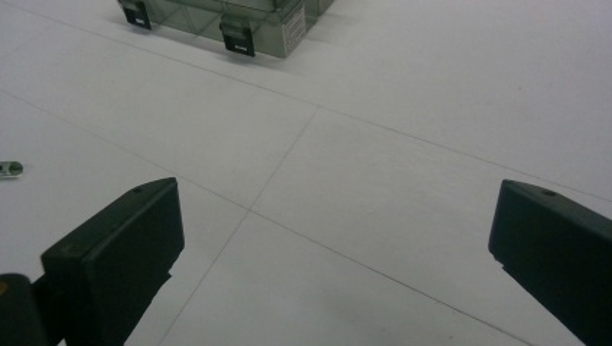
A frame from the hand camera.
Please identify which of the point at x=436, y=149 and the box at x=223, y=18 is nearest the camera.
The point at x=436, y=149
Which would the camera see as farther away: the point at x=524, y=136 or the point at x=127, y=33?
The point at x=127, y=33
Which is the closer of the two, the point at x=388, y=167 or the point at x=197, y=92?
The point at x=388, y=167
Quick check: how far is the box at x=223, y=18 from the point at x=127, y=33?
12.3 centimetres
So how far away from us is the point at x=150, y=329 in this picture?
15.8 centimetres
